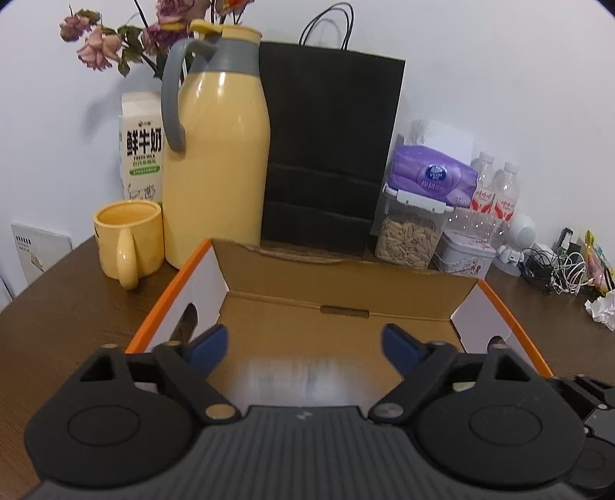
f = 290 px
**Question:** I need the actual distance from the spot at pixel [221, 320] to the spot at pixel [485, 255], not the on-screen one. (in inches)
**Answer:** Approximately 17.5 inches.

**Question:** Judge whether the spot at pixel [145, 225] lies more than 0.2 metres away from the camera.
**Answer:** yes

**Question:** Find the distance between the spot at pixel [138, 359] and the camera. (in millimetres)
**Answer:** Somewhere near 81 millimetres.

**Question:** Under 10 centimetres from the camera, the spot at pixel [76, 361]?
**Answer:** no

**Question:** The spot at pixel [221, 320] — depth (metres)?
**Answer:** The camera is 0.286 metres from the spot at pixel [221, 320].

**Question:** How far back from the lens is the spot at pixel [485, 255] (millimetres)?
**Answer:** The depth is 441 millimetres.

